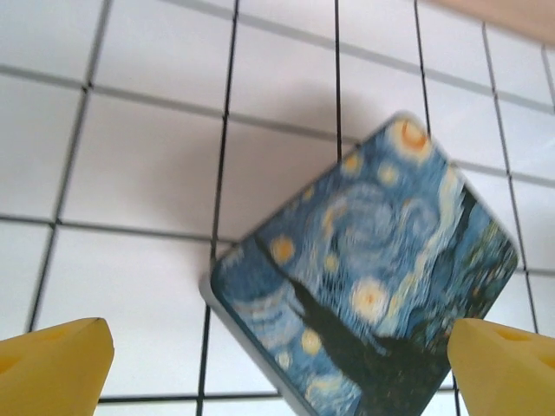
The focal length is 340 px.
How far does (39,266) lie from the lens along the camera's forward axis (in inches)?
8.03

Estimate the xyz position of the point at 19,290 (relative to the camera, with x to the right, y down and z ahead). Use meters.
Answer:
(-0.149, 0.047, 0.197)

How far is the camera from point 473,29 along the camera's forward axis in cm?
40.6

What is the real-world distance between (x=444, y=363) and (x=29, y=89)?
0.31 m

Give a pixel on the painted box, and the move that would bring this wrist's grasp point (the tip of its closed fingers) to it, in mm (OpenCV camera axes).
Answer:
(373, 286), offset (51, 7, 92)

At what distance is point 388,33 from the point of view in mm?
357

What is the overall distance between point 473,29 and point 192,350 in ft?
1.52

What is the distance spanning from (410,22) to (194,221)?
1.065 feet

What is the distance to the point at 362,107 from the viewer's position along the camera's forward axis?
12.49 inches

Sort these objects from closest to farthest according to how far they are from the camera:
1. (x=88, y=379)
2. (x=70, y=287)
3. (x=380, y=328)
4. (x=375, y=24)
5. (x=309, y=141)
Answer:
(x=88, y=379)
(x=380, y=328)
(x=70, y=287)
(x=309, y=141)
(x=375, y=24)

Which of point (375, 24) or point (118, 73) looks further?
point (375, 24)

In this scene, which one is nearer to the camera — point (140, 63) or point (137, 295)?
point (137, 295)

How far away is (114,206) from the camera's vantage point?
0.743 ft

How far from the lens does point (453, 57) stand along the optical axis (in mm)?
379

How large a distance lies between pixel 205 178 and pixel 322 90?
0.454ft

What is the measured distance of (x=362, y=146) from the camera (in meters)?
0.21

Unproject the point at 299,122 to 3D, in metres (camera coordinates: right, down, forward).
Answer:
(0.020, -0.074, 0.291)

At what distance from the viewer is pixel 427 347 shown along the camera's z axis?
0.609 ft
